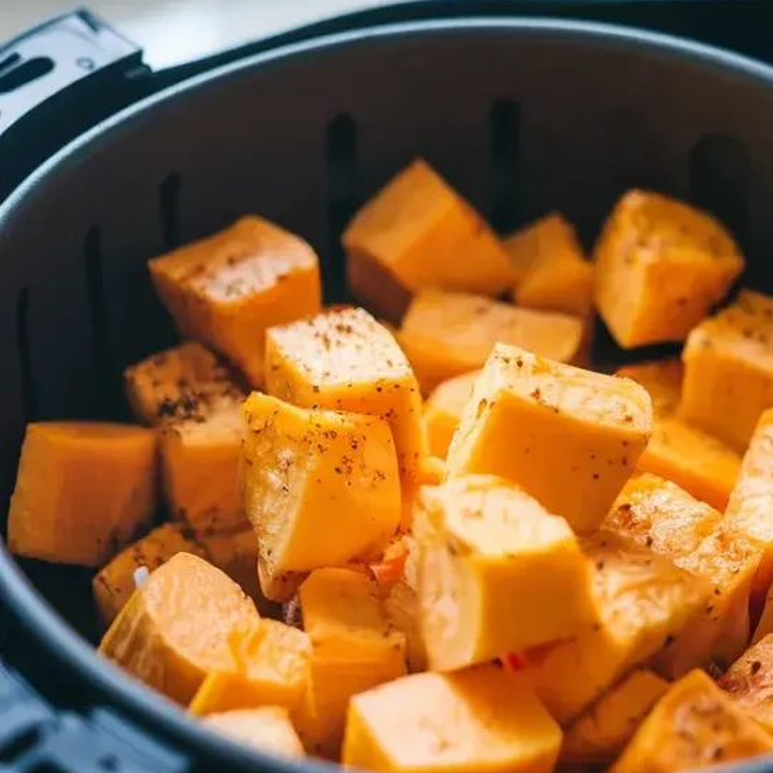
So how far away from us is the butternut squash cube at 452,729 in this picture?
Approximately 46.8 cm

